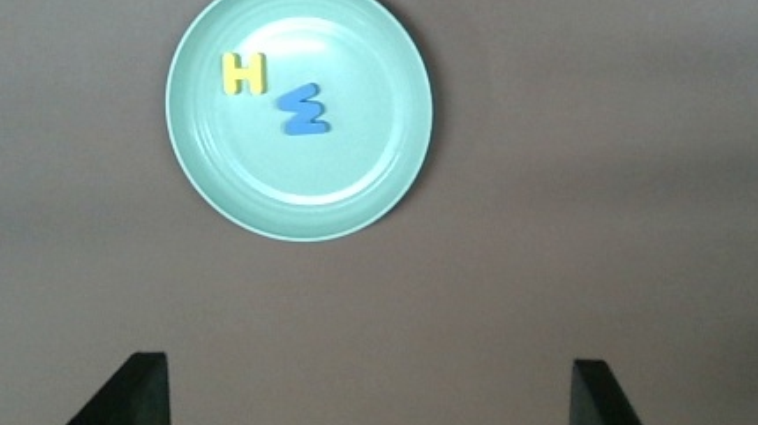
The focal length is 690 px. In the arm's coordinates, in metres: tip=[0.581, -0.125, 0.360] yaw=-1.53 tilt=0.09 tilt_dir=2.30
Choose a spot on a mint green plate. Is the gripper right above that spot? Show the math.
Mint green plate: at (300, 140)
Going straight down, the gripper lands at: (434, 146)
Gap right in the image ≈ -0.103 m
Gap up in the image ≈ 0.006 m
Image right, in the arm's axes = (cos(yaw), sin(yaw)) = (cos(-1.53), sin(-1.53)) = (0.041, -0.999)
Image up, in the arm's axes = (-sin(yaw), cos(yaw)) = (0.999, 0.041)
Move = gap right × image right + gap up × image up = -0.103 × (0.041, -0.999) + 0.006 × (0.999, 0.041) = (0.002, 0.103) m
Goal = tip + move = (0.581, -0.125) + (0.002, 0.103) = (0.583, -0.022) m
Length of the move = √(0.002² + 0.103²) = 0.103 m
Lined up (within 0.02 m)? 0.103 ≥ 0.02, so no
